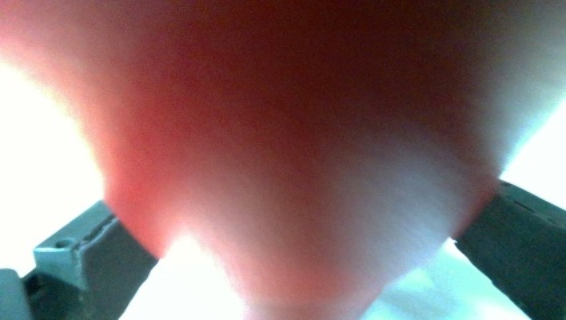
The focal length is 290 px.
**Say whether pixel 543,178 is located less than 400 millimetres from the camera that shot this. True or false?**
true

